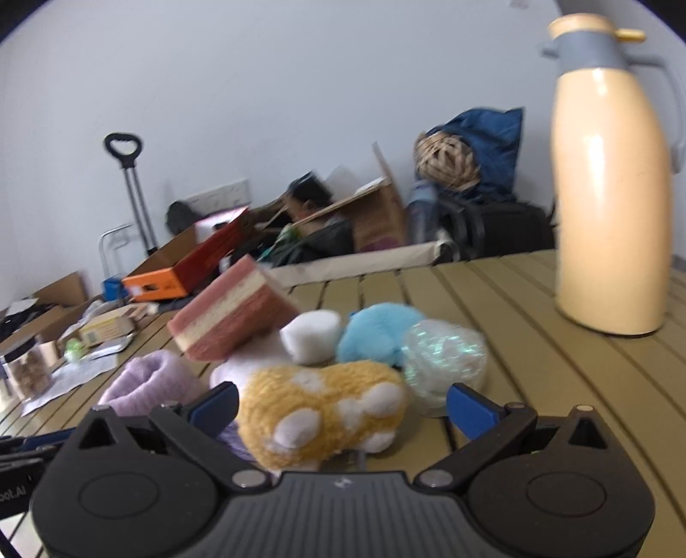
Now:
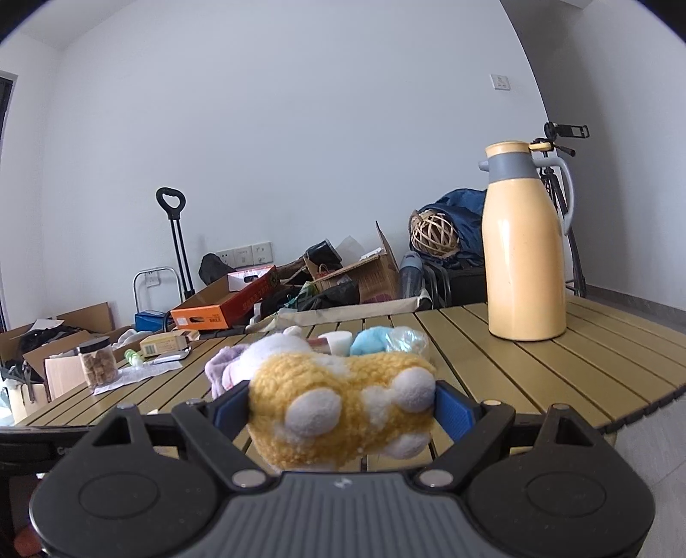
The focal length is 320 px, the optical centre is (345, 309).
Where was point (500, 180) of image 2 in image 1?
[579, 69]
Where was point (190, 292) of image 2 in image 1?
[152, 250]
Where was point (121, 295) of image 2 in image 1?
[91, 260]
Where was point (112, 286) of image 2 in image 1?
[82, 248]
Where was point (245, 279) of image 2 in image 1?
[215, 227]
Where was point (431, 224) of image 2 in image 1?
[443, 149]
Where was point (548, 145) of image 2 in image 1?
[640, 35]
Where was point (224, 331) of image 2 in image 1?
[182, 299]
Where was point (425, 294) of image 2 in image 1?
[445, 238]
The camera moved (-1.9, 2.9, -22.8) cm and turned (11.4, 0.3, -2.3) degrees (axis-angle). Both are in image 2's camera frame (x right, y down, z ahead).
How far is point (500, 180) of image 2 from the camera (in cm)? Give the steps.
In image 1: (579, 69)
Lens distortion: too large to triangulate
Depth by eye ~ 43.3 cm
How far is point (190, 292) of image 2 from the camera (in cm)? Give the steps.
In image 1: (152, 250)
Lens distortion: too large to triangulate
Depth by eye ~ 112.2 cm
